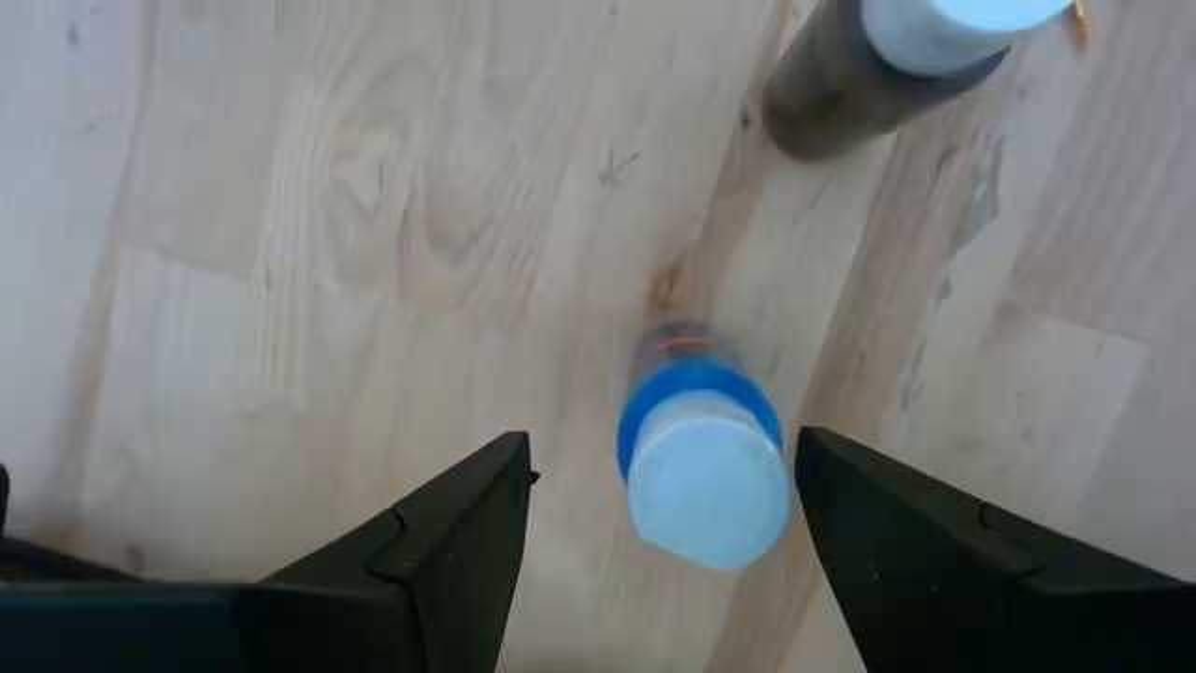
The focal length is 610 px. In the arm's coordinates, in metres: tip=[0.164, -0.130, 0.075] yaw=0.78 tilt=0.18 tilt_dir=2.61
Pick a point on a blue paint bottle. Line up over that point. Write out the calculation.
Blue paint bottle: pixel (701, 466)
Spot straight below the gripper: (659, 448)
Offset right in the picture: about 0.006 m
Offset up in the picture: about 0.002 m
Picture right, in the arm's axes = (cos(yaw), sin(yaw)) = (cos(0.78), sin(0.78)) = (0.711, 0.703)
Picture up, in the arm's axes = (-sin(yaw), cos(yaw)) = (-0.703, 0.711)
Move = offset right * picture right + offset up * picture up = 0.006 * (0.711, 0.703) + 0.002 * (-0.703, 0.711) = (0.003, 0.006) m
Target = tip + move = (0.164, -0.130) + (0.003, 0.006) = (0.167, -0.124) m
Length of the move = sqrt(0.003^2 + 0.006^2) = 0.007 m
Lined up already (within 0.02 m)? 0.007 < 0.02, so yes
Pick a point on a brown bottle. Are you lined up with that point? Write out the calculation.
Brown bottle: pixel (879, 75)
Spot straight below the gripper: (659, 448)
Offset right in the picture: about 0.039 m
Offset up in the picture: about 0.065 m
Picture right, in the arm's axes = (cos(yaw), sin(yaw)) = (cos(0.78), sin(0.78)) = (0.711, 0.703)
Picture up, in the arm's axes = (-sin(yaw), cos(yaw)) = (-0.703, 0.711)
Move = offset right * picture right + offset up * picture up = 0.039 * (0.711, 0.703) + 0.065 * (-0.703, 0.711) = (-0.018, 0.074) m
Target = tip + move = (0.164, -0.130) + (-0.018, 0.074) = (0.146, -0.056) m
Length of the move = sqrt((-0.018)^2 + 0.074^2) = 0.076 m
Lined up (within 0.02 m)? 0.076 >= 0.02, so no
